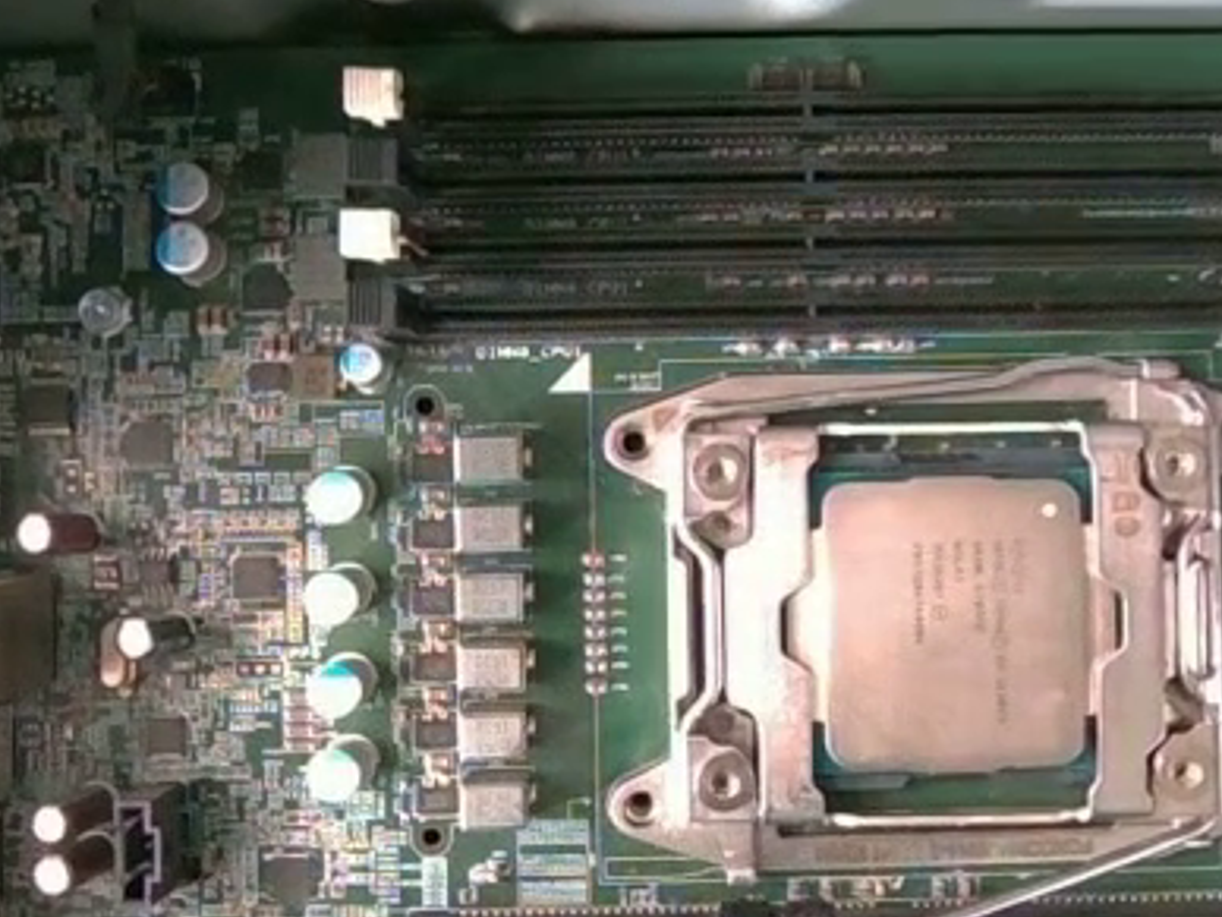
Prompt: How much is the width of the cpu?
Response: In reality, the cpu is 45mm wide.

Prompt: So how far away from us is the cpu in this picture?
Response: The distance between the lens and the cpu is 184mm.

